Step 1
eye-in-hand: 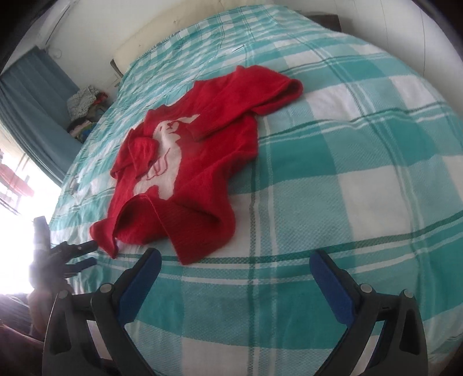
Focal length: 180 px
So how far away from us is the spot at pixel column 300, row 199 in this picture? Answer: About 16.5 cm
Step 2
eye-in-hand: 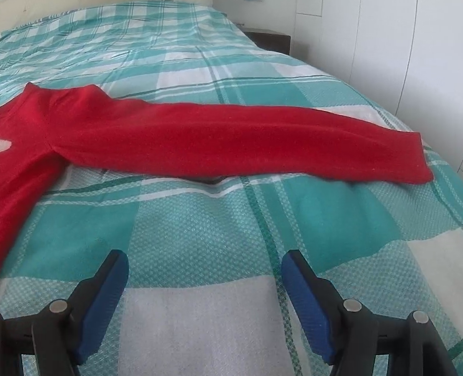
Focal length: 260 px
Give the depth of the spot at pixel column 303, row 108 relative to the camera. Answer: About 23.7 cm
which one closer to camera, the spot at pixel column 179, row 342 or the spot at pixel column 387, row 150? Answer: The spot at pixel column 179, row 342
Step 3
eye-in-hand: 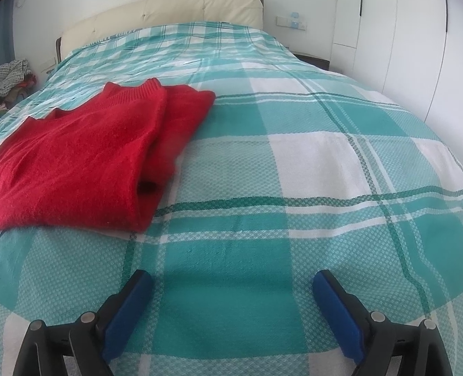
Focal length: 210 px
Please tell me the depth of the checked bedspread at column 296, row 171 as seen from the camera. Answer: About 14.7 cm
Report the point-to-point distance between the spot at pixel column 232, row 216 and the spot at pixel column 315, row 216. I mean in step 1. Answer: About 8.0 cm
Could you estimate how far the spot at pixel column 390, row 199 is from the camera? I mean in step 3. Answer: About 12.4 cm
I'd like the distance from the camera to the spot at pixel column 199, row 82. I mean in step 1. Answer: About 35.9 cm
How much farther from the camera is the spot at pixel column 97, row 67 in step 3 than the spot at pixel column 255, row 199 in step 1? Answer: 70.2 cm
